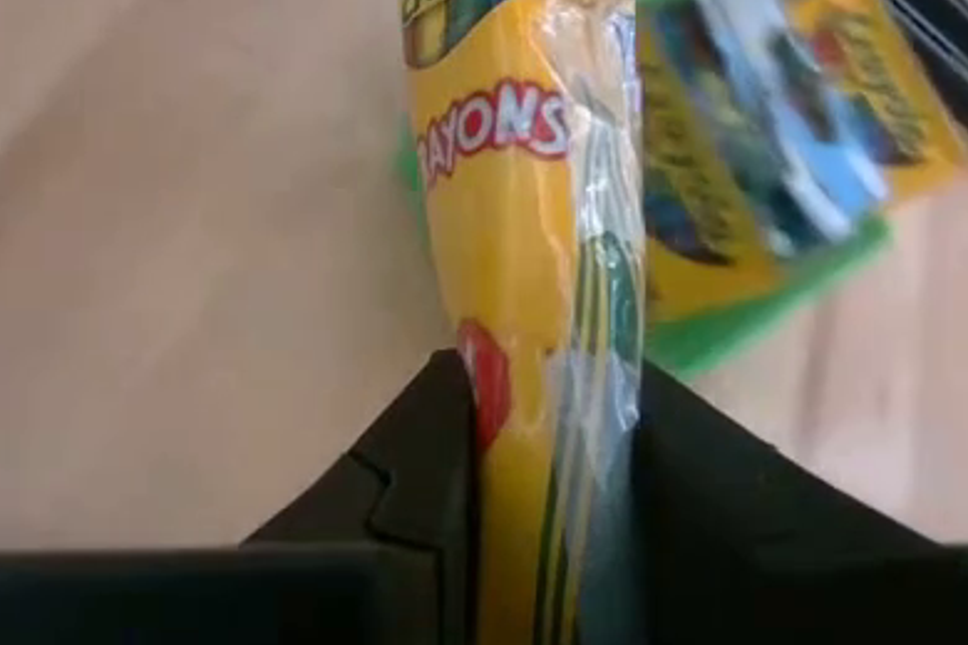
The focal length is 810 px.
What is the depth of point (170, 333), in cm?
20.9
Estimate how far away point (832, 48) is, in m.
0.252
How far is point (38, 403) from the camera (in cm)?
18.9
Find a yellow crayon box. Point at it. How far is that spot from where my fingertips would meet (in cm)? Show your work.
Where the fingertips would meet: at (549, 383), depth ≈ 10.9 cm
Yellow crayon box: at (527, 167), depth ≈ 8.6 cm
Ahead = object depth − fingertip depth = 8.6 − 10.9 = -2.3 cm
Right of the fingertips ≈ -0.5 cm
Down from the fingertips ≈ -2.7 cm
Distance = √(ahead² + right² + down²) = √((-2.3)² + (-0.5)² + (-2.7)²) = 3.6 cm
